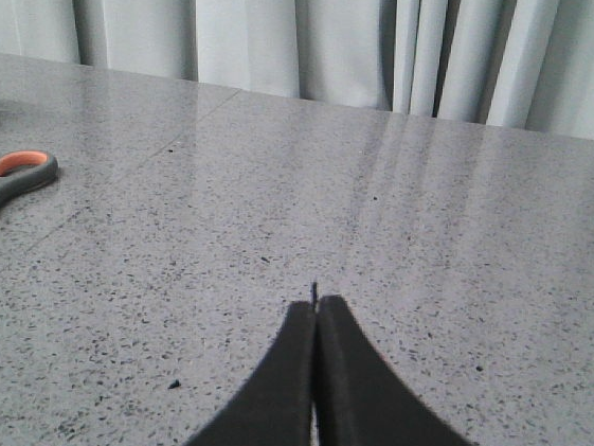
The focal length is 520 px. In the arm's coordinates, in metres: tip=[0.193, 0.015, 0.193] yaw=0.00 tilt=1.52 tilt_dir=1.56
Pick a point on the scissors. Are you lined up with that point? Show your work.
Scissors: at (16, 173)
Where the gripper would land if it went straight down: below the image
Offset right in the image ≈ -0.201 m
Offset up in the image ≈ 0.243 m
Image right, in the arm's axes = (cos(yaw), sin(yaw)) = (cos(0.00), sin(0.00)) = (1.000, 0.000)
Image up, in the arm's axes = (-sin(yaw), cos(yaw)) = (0.000, 1.000)
Move = offset right * image right + offset up * image up = -0.201 * (1.000, 0.000) + 0.243 * (0.000, 1.000) = (-0.201, 0.243) m
Target = tip + move = (0.193, 0.015) + (-0.201, 0.243) = (-0.008, 0.258) m
Length of the move = sqrt((-0.201)^2 + 0.243^2) = 0.315 m
Lined up (within 0.02 m)? 0.315 >= 0.02, so no
